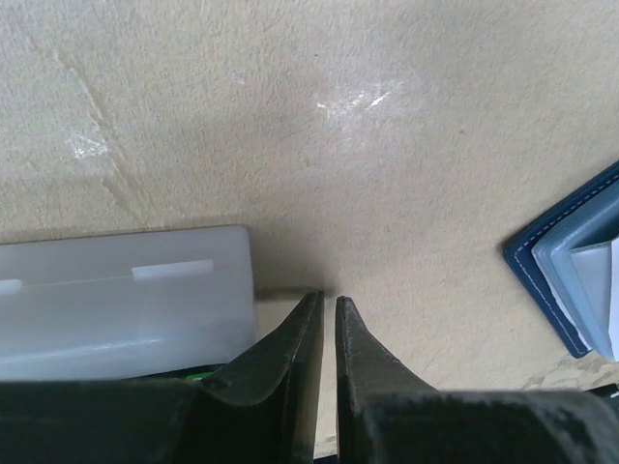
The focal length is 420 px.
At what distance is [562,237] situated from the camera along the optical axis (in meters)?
0.139

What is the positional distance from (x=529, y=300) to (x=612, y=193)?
62 millimetres

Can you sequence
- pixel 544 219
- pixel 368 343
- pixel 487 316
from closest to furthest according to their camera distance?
pixel 368 343, pixel 544 219, pixel 487 316

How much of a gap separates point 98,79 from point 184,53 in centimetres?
2.1

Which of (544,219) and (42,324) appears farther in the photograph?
(544,219)

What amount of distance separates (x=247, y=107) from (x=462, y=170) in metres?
0.070

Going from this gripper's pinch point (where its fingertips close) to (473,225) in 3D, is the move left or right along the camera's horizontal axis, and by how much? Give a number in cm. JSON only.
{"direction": "right", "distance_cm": 5.2}

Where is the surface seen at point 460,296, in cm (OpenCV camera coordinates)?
(6.3, 2.7, 16.8)

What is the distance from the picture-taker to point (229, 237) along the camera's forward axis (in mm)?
129

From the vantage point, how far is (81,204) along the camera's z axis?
0.398 feet

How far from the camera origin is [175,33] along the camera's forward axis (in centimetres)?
9.9

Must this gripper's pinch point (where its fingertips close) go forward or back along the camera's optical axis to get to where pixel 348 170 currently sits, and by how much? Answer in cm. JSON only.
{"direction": "back", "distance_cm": 2.2}

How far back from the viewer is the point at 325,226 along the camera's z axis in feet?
0.451

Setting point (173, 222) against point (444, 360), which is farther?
point (444, 360)

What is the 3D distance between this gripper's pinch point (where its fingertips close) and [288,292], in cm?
1.6

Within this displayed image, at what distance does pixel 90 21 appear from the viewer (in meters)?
0.096

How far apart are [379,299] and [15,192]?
12.0cm

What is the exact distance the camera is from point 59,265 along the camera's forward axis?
0.401 ft

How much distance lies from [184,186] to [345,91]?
53 millimetres

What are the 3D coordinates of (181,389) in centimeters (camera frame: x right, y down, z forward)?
(-1.0, 1.3, 3.5)

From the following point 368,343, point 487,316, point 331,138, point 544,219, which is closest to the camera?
point 368,343

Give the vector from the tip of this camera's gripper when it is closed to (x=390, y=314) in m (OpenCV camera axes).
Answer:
(0.026, 0.008, 0.020)

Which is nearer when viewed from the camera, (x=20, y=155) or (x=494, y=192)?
(x=20, y=155)

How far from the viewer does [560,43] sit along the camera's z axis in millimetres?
111

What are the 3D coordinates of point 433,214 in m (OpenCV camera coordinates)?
(0.043, -0.006, 0.140)

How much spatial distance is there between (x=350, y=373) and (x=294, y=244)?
6.6 cm

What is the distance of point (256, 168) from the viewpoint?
12.2 cm
